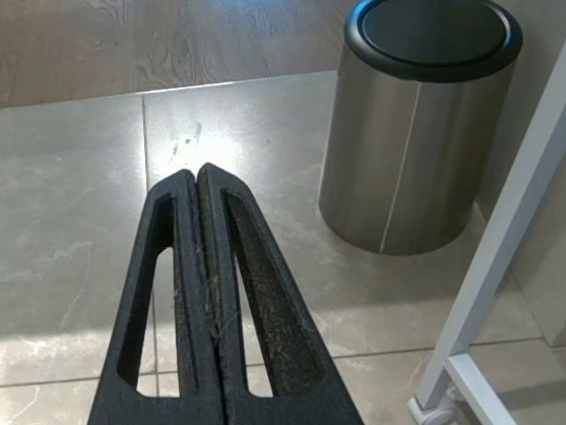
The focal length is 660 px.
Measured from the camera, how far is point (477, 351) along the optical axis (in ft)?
2.936

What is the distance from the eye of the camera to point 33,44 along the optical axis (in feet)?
4.310

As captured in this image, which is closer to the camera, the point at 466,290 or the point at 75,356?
the point at 466,290

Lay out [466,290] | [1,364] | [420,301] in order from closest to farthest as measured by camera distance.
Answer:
[466,290], [1,364], [420,301]

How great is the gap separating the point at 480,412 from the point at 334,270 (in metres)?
0.320

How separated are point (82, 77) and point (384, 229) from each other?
2.199ft

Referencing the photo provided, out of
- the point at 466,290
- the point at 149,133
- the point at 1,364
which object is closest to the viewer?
the point at 466,290

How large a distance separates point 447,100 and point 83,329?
1.798 ft

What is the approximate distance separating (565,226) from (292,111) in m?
0.496

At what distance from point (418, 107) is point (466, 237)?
284 mm

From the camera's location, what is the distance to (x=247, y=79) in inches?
49.41

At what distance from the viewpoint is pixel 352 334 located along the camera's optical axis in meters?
0.895

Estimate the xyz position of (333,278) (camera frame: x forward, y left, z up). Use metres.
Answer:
(0.954, -0.067, -0.093)

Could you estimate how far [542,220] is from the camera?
0.901 m

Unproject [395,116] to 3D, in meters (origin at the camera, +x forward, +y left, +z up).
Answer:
(0.832, -0.131, 0.116)

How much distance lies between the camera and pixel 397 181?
90.1cm

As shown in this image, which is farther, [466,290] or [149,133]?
[149,133]

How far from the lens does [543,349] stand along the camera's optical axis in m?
0.909

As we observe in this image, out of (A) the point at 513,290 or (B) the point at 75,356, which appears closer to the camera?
(B) the point at 75,356

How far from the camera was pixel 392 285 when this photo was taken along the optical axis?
95.4 centimetres

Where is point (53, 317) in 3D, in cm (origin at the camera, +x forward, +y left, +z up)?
(87.7, 32.3, -14.9)

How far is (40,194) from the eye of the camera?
3.380 ft

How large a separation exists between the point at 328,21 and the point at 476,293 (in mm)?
896
